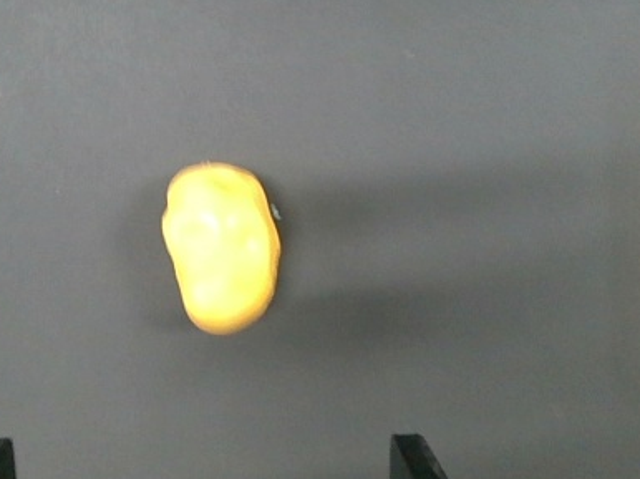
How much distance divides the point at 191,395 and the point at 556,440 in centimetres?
24.7

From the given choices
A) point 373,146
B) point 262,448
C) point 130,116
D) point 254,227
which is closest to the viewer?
point 254,227

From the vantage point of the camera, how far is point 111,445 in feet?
1.330

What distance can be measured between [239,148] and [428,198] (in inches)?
4.69

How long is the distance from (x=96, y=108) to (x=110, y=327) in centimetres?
13.4

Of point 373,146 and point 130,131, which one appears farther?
point 373,146

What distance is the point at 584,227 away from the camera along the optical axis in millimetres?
421

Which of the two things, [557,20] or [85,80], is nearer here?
[85,80]

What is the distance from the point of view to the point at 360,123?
0.385 meters

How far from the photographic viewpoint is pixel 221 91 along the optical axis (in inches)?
14.52

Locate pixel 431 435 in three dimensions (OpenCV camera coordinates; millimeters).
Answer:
(73, 130, 438)

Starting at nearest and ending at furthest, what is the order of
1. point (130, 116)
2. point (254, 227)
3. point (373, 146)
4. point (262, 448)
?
point (254, 227)
point (130, 116)
point (373, 146)
point (262, 448)

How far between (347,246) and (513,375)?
143 millimetres

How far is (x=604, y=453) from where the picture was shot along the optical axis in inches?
18.12

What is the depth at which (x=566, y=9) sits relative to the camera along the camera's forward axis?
15.34 inches

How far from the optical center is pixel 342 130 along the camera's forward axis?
385mm

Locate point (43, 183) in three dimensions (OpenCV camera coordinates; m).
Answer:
(-0.163, -0.033, 0.363)

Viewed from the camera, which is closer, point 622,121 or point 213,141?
point 213,141

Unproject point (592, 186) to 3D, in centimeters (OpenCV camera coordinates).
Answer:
(16.6, -3.3, 41.6)

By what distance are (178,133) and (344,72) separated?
0.103m

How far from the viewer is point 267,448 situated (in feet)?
1.387

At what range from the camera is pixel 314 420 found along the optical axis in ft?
1.388

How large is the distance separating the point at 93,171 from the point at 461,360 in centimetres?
26.1
